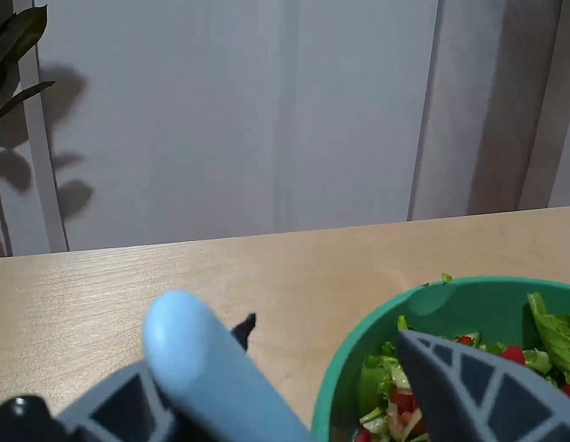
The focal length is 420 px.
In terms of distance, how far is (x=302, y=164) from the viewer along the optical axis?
1467mm

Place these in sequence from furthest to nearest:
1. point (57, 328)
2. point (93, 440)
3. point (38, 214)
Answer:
point (38, 214)
point (57, 328)
point (93, 440)

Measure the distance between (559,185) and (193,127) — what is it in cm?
169.5

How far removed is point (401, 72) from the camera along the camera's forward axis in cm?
140.7

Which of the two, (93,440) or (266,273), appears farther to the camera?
(266,273)

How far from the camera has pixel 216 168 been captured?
156.1 cm

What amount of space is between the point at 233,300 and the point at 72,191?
1.353 meters

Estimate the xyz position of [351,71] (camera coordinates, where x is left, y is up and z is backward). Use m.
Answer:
(-0.215, 0.506, -1.364)

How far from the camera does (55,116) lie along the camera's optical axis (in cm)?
137.0

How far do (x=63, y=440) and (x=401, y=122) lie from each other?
155.1 centimetres

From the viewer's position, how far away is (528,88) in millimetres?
1790

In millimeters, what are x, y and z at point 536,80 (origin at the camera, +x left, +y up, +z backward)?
(-1181, 669, -1782)

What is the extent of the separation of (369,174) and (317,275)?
1221 millimetres

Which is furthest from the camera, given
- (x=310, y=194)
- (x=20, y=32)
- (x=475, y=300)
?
(x=310, y=194)

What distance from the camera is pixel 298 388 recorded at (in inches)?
10.38

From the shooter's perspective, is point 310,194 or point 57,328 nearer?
point 57,328

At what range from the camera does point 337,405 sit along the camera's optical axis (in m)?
0.162

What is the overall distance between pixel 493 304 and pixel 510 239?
0.263 metres

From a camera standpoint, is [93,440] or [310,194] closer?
[93,440]

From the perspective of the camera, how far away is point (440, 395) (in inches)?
3.41

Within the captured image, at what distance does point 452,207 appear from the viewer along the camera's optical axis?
1.949 metres

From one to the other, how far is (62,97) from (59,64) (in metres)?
0.106

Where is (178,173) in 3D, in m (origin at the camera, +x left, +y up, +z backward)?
(0.394, 0.173, -1.540)
